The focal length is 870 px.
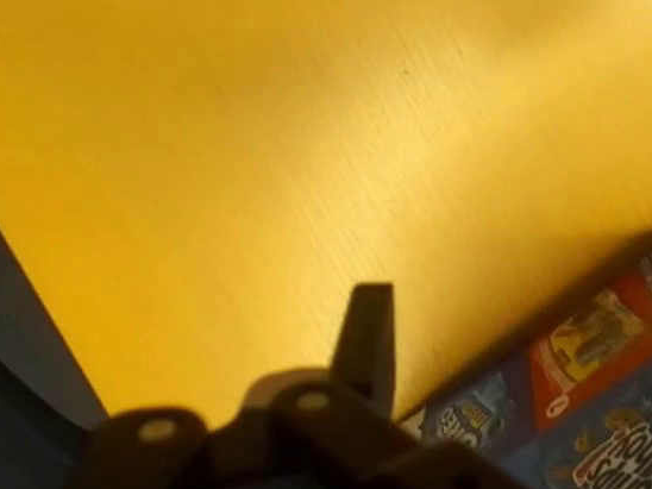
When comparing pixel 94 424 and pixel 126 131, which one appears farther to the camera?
pixel 94 424

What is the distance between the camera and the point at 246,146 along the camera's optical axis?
518 millimetres

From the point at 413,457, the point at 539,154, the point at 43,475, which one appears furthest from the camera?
the point at 43,475

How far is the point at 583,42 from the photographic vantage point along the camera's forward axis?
45.2 centimetres

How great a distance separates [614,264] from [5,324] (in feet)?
1.532

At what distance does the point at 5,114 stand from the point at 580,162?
335 millimetres

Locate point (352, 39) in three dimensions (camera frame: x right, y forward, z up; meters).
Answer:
(0.015, 0.480, 0.113)

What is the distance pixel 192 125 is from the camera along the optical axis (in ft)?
1.706

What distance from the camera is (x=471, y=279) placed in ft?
1.705

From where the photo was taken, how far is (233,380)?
1.909ft

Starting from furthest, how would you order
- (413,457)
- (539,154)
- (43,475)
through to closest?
(43,475) → (539,154) → (413,457)

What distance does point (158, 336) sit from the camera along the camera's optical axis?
581 millimetres

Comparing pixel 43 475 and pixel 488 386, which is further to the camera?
pixel 43 475

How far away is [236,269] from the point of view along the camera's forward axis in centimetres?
55.1

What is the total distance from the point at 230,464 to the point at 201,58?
1.357ft

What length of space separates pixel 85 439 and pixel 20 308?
4.48 inches

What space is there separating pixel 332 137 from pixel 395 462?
416mm

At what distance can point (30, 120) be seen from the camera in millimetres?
541

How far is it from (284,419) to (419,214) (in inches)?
15.88

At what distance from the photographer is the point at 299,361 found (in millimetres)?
566

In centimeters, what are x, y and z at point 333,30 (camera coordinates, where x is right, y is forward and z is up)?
(0.5, 48.0, 11.8)

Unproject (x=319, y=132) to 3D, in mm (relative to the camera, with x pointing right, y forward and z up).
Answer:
(-3, 505, 64)

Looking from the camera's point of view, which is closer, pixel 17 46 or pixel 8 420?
pixel 17 46
